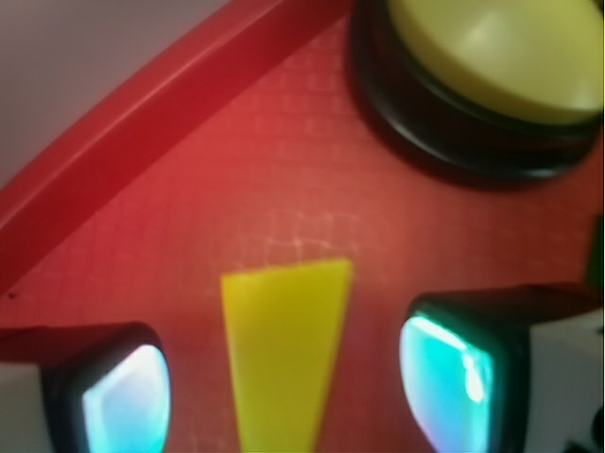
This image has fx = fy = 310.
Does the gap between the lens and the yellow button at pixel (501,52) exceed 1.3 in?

yes

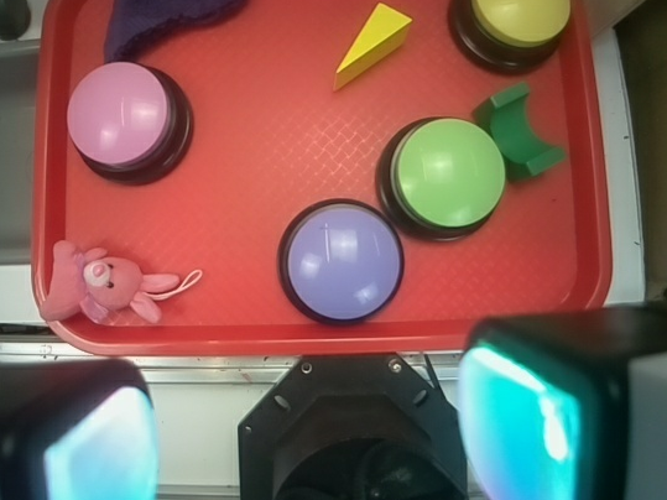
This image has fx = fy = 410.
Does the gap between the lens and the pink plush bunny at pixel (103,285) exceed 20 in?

no

